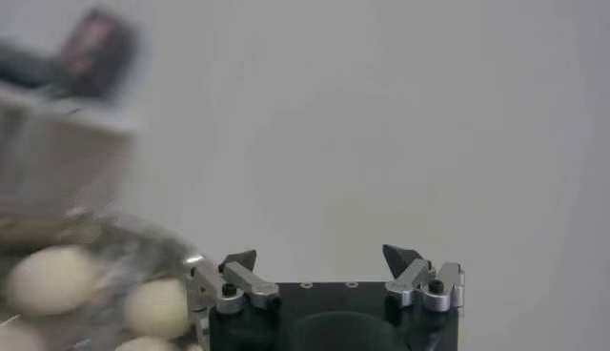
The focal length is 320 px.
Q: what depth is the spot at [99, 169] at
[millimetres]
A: 932 mm from the camera.
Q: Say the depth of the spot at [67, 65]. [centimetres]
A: 103.2 cm.
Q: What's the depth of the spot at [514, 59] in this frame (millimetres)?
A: It's about 454 mm away.
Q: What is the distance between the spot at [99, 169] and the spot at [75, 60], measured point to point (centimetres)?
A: Somewhere around 39.5 cm.
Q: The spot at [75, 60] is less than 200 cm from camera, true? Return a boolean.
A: true
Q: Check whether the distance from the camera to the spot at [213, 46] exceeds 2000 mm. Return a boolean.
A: false
